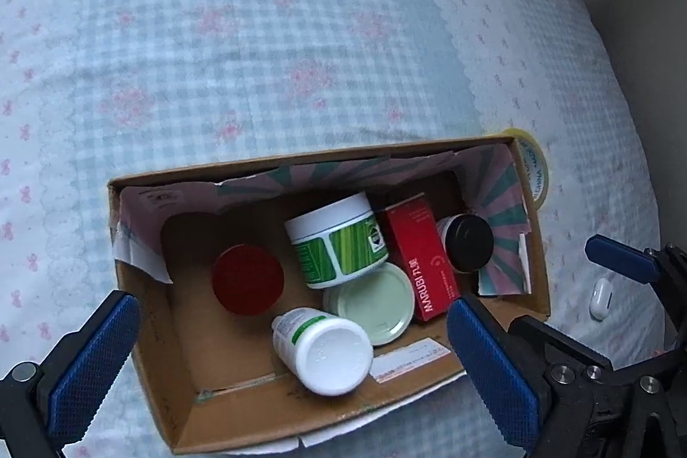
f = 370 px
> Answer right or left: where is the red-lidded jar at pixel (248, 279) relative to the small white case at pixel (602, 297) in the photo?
left
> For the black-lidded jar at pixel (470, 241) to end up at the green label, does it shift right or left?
left
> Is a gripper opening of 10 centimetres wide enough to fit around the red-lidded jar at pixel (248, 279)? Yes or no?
Yes.
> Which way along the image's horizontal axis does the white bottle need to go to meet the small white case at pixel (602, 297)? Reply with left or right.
right
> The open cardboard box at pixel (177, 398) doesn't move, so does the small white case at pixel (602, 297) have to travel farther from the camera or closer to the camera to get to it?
closer
